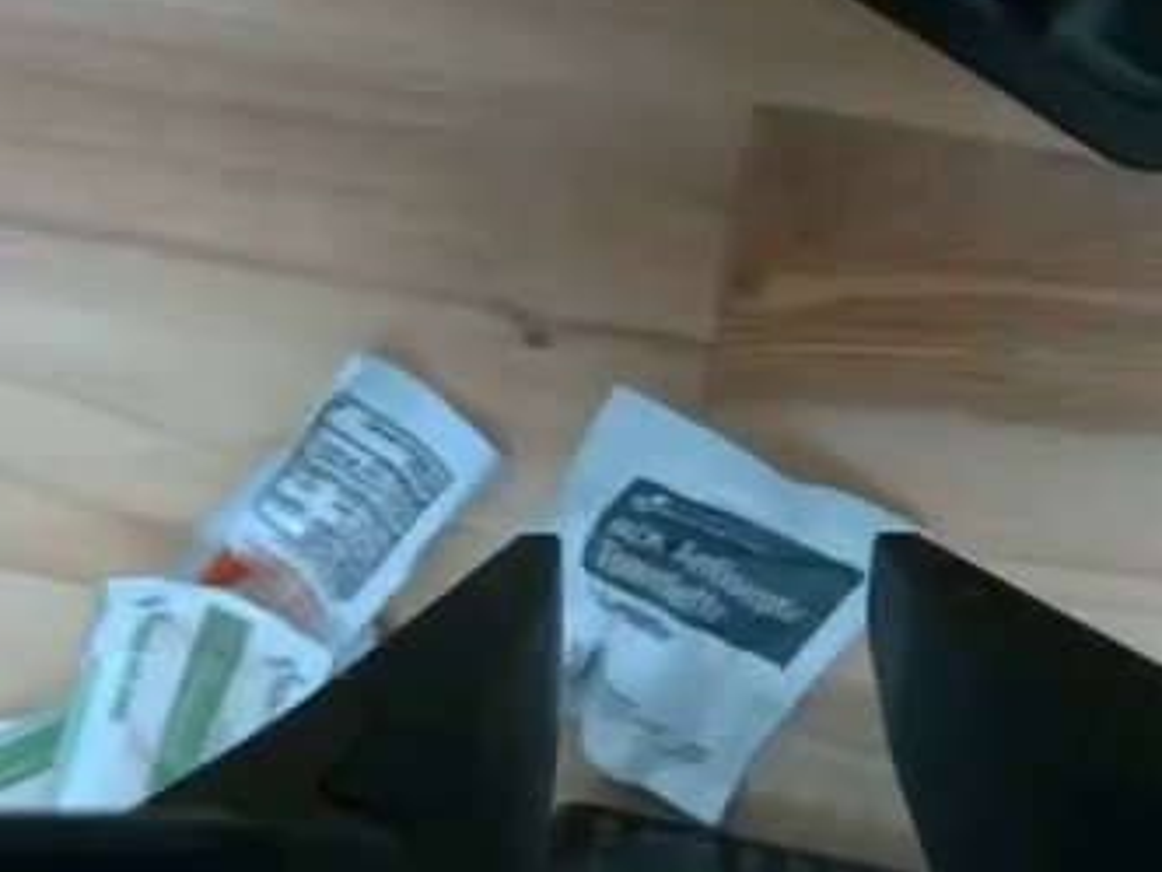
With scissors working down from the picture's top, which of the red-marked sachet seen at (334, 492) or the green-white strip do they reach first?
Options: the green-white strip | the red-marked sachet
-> the red-marked sachet
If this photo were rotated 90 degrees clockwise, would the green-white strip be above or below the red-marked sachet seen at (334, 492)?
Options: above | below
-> above
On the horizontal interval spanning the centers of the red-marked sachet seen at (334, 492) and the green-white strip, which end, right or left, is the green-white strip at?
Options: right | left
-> left
